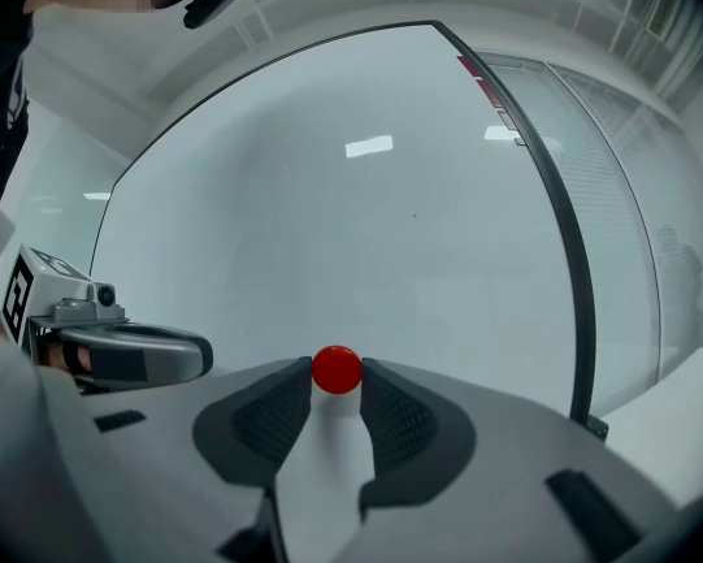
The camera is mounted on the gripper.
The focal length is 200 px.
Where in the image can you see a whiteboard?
(372,230)
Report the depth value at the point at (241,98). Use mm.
234 millimetres
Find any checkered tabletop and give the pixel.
No checkered tabletop in this image
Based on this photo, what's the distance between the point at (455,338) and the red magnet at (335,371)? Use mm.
83 millimetres
